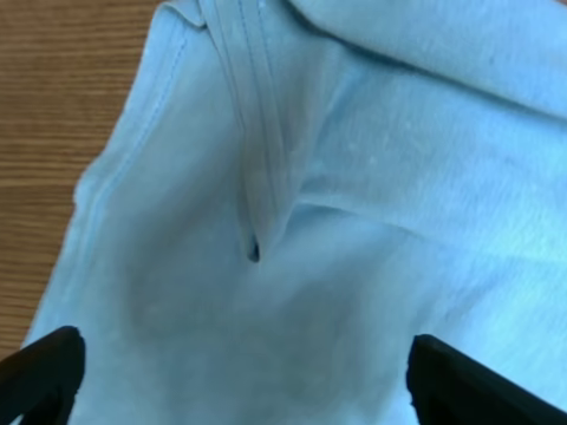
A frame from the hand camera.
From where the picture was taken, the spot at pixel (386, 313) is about 16.4 cm away.
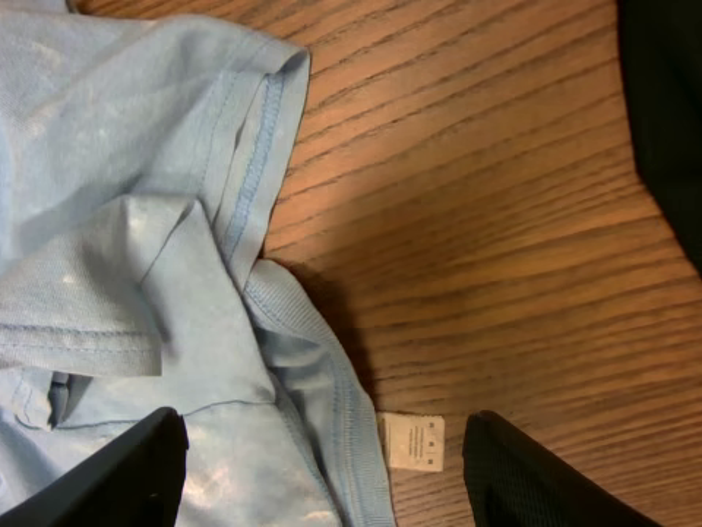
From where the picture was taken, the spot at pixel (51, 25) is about 16.0 cm away.
